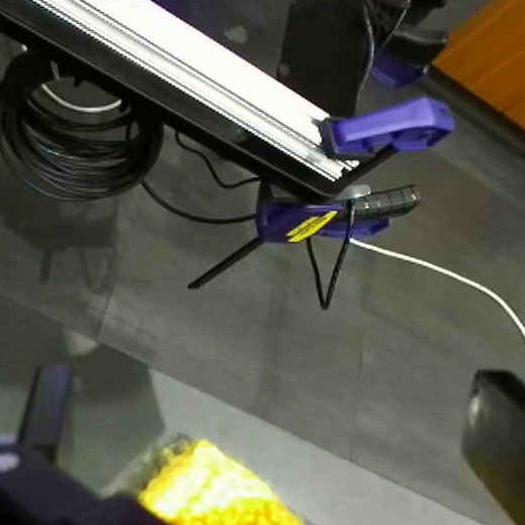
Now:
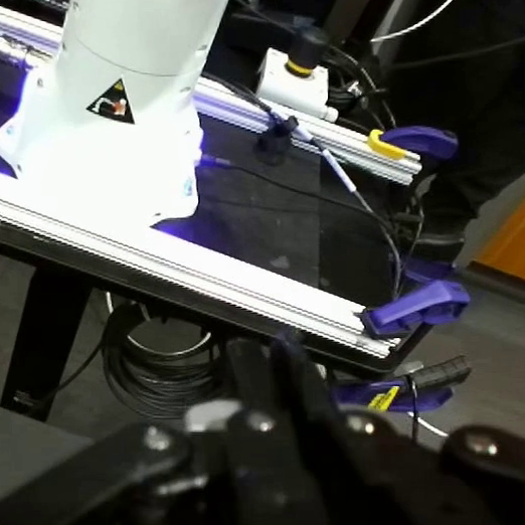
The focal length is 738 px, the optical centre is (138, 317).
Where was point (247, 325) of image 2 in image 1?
[179, 111]
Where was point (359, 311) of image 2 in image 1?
[320, 119]
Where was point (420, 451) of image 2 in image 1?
on the gripper
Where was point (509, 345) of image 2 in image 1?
[431, 154]
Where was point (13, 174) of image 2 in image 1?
out of view
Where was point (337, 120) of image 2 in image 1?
out of view
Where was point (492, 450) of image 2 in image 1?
on the gripper
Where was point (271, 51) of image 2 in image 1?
out of view
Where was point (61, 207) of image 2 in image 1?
out of view
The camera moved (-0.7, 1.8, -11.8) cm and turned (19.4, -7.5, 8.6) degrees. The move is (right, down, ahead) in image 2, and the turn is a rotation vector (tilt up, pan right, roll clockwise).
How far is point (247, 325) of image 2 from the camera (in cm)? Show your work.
Same point in image 1: (179, 111)
Lens distortion: small
Without the rotation = (179, 111) rotated by (-19.4, 7.5, -8.6) degrees = (262, 354)
Disparity in y = 354 - 325 = 29 px
Pixels from centre = 354 - 317 = 37 px
Depth = (focal length * move down - pixels from centre * move ahead) / disparity = (738 * 1.8 - 37 * (-11.8)) / 29 = (1328.4 - (-436.6)) / 29 = 1765 / 29 = 60.9 cm
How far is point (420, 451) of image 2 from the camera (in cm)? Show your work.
Same point in image 1: it moves with the camera, so can't triangulate
Estimated depth: about 12.2 cm
